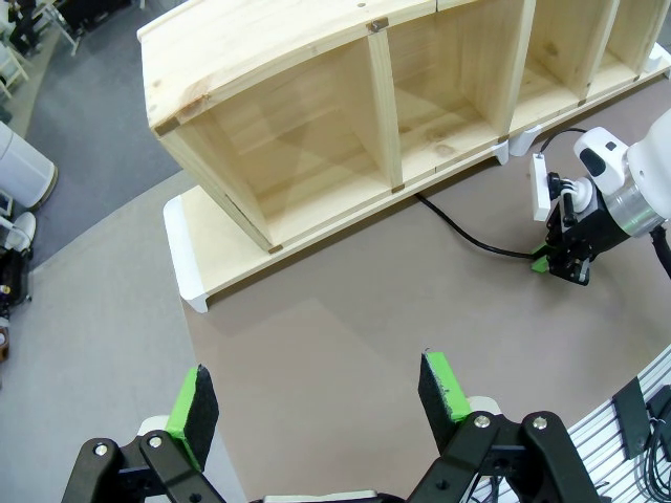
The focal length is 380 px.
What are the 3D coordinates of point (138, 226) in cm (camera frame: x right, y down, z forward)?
(-84.8, -13.0, 149.2)

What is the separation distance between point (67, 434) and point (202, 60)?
1691 millimetres

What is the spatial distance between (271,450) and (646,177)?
21.98 inches

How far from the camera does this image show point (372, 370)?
0.496 meters

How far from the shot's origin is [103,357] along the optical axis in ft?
4.305

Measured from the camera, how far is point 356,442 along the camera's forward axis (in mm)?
465

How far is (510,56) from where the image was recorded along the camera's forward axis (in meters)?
0.375

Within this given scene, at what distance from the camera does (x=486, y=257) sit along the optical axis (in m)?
0.518

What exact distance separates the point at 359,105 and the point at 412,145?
0.391ft

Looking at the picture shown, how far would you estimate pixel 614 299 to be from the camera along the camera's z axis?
45.3 centimetres

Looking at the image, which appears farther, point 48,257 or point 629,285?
point 48,257

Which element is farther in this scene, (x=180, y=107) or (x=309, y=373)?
(x=309, y=373)

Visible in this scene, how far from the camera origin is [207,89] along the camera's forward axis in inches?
10.89

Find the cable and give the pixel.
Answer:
[468, 236]

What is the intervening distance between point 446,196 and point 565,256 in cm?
21.6

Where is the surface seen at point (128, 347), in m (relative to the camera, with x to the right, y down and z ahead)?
(-0.807, 0.353, 1.306)

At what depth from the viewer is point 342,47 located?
1.240 ft

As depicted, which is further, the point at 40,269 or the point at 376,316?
the point at 40,269
